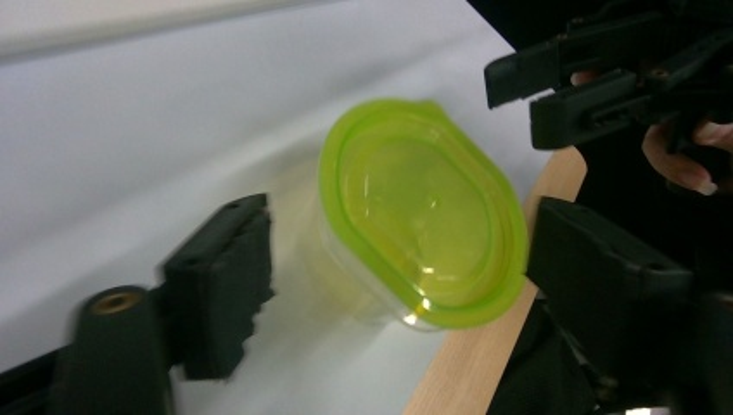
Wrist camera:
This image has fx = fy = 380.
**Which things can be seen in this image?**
The image shows a clear plastic container with a green lid, a white surface with a wooden edge, black gripper parts, and part of a person's hand.

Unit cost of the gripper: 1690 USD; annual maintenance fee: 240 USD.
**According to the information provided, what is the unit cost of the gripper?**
The unit cost of the gripper is 1690 USD.

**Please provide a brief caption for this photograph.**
Lidded plastic container between gripper jaws

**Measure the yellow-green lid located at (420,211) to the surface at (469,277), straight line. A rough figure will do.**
0.03 m

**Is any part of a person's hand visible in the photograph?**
Yes, at the right.

